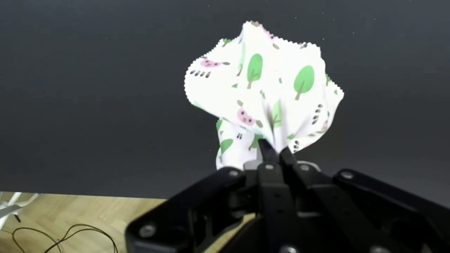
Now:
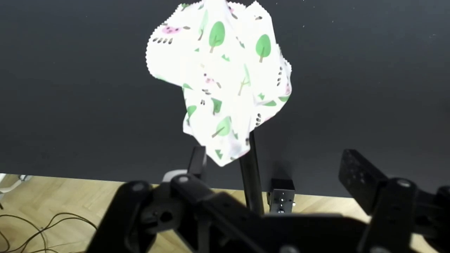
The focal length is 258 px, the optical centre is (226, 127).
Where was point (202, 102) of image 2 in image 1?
[239, 136]
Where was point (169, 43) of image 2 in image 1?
[206, 76]
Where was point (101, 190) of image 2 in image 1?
[115, 201]
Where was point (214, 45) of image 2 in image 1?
[251, 80]
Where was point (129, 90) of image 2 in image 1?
[148, 108]
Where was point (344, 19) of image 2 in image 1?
[365, 30]
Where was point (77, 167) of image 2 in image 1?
[98, 185]
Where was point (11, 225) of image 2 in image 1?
[28, 238]
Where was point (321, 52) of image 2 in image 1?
[342, 64]
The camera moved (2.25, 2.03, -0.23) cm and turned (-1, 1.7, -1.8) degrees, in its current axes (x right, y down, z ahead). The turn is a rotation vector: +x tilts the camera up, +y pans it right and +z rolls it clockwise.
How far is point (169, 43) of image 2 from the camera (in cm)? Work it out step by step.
In image 1: (206, 76)
Lens distortion: small
With the camera's turn undone = (206, 76) rotated by (1, -1.7, 1.8) degrees = (200, 70)
Disparity in x = 200 - 169 = 31 px
Pixels from centre = 200 - 226 = -26 px
Depth = (focal length * move right - pixels from centre * move ahead) / disparity = (258 * 2.25 - (-26) * (-0.23)) / 31 = (580.5 - 5.98) / 31 = 574.52 / 31 = 18.5 cm
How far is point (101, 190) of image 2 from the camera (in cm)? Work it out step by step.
In image 1: (115, 201)
Lens distortion: small
With the camera's turn undone = (115, 201) rotated by (1, -1.7, 1.8) degrees = (104, 193)
Disparity in x = 104 - 101 = 3 px, too small to triangulate
Depth by eye ≈ 157.8 cm
